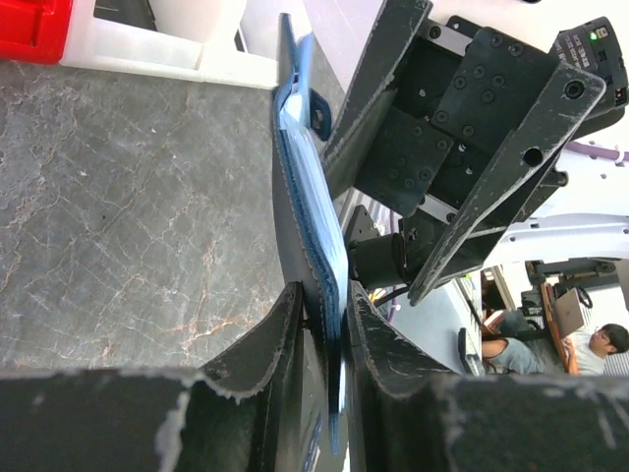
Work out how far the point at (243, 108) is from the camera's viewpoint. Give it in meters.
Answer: 0.425
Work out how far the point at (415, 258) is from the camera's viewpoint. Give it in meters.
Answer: 0.454
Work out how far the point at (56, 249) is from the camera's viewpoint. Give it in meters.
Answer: 0.241
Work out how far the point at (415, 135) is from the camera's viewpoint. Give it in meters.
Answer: 0.220
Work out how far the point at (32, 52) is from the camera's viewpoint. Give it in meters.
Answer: 0.224
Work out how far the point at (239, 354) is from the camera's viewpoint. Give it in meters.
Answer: 0.086
